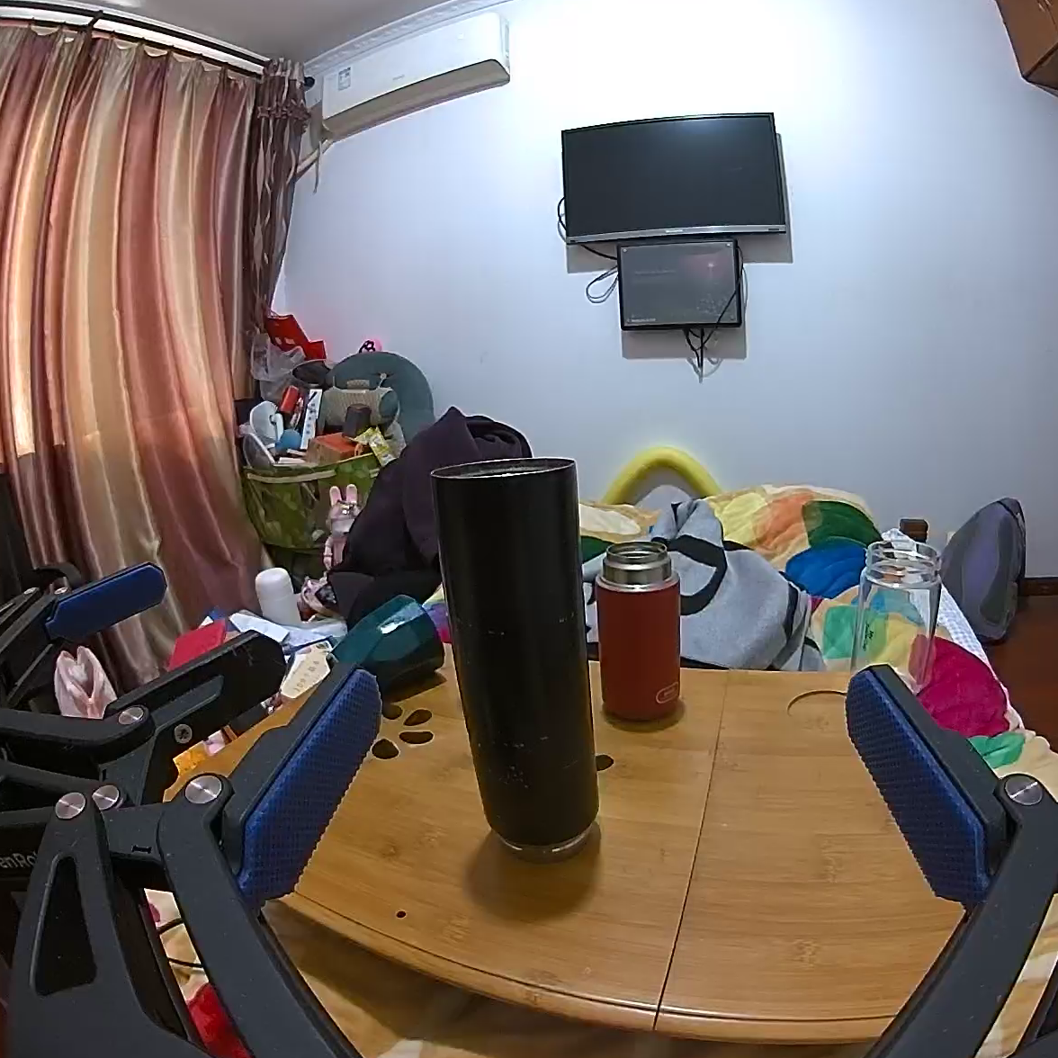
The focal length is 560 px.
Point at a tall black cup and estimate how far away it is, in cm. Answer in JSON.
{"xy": [508, 521], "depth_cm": 21.4}
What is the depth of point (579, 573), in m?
0.238
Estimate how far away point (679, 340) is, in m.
1.792
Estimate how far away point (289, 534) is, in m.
1.821
